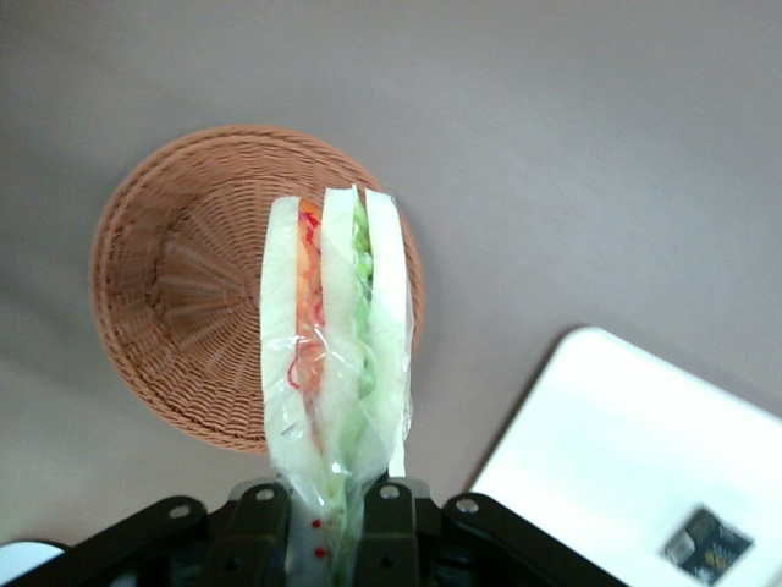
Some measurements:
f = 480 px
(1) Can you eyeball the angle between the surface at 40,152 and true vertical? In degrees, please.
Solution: 90 degrees.
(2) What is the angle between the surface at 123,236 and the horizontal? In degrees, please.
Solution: 58 degrees.
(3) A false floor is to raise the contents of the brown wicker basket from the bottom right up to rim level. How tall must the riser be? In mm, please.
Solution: 45 mm.
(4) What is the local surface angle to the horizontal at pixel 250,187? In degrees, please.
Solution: 4 degrees.
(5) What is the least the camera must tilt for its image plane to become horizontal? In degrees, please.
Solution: 12 degrees.
